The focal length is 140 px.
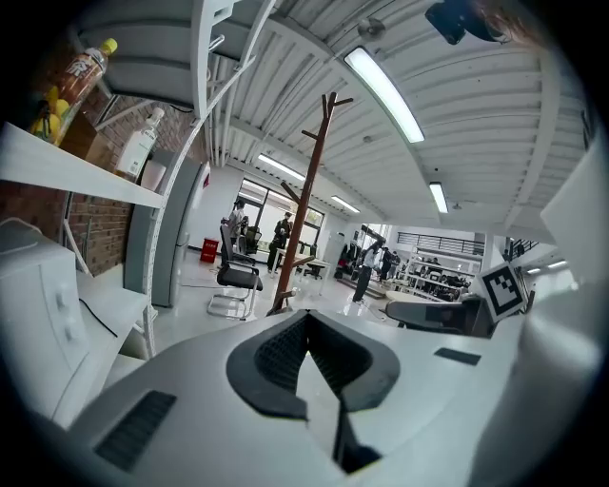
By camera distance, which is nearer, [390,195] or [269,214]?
[390,195]

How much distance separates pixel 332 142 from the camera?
2.26 metres

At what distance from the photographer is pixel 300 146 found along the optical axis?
8.680ft

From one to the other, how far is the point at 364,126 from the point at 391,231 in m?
4.06

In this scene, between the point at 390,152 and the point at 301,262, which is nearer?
the point at 301,262

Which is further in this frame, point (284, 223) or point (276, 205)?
point (276, 205)

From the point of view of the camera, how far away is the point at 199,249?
348.1cm

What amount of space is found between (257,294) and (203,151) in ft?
10.59

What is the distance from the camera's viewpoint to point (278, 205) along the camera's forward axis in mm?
4802

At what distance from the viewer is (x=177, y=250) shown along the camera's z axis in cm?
106.8

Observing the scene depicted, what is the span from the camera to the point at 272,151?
302.8 cm

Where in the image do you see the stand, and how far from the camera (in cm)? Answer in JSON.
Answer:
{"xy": [304, 200], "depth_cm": 47.1}

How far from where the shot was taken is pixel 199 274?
2.11m

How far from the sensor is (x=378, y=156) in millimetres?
2219

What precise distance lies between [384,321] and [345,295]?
4.389 ft

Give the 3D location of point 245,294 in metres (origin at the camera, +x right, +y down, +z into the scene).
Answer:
(-0.915, 0.816, 2.052)

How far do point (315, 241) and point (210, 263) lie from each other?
3381 millimetres

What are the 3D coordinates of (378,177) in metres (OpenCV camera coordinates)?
(1.611, -1.424, 2.827)
